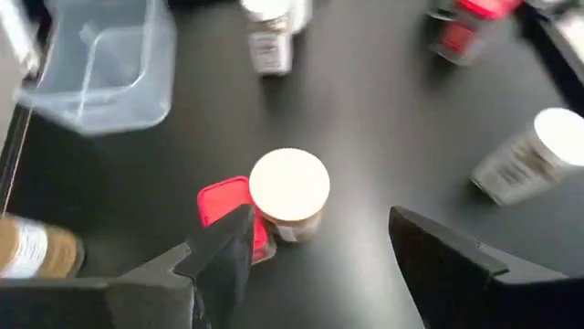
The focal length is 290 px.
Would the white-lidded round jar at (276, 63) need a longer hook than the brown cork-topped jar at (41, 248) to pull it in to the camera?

yes

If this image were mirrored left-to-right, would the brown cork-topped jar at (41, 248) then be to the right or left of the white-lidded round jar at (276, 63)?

right

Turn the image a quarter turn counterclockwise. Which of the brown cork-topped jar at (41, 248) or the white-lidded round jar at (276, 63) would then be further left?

the white-lidded round jar

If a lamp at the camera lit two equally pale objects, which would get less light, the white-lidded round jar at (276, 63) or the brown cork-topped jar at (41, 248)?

the white-lidded round jar

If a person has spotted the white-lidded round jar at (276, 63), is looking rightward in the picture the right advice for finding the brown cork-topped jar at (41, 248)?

no

